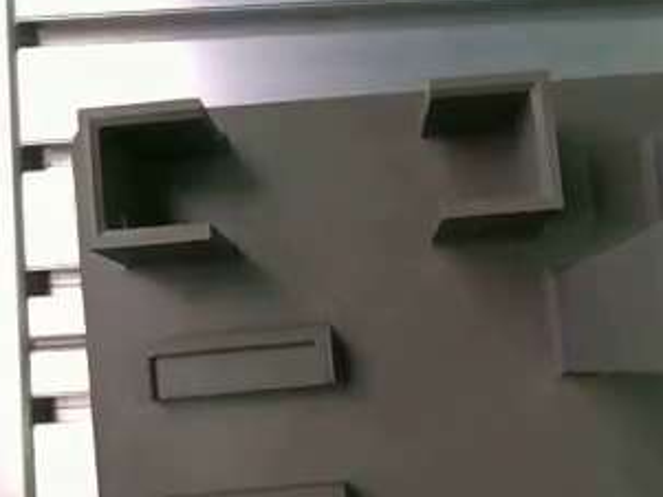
**What is the depth value of the point at <562, 7>?**
Looking through the camera, the point at <562, 7> is about 28.4 cm away.

**Depth of the point at <307, 20> from the viewer?**
The camera is separated from the point at <307, 20> by 28.6 cm.

**How far is the point at <148, 97> from where the picture was taken?**
The distance from the camera to the point at <148, 97> is 28.4 cm.

**Give me the depth of the point at <150, 49>.**
The depth of the point at <150, 49> is 28.6 cm.

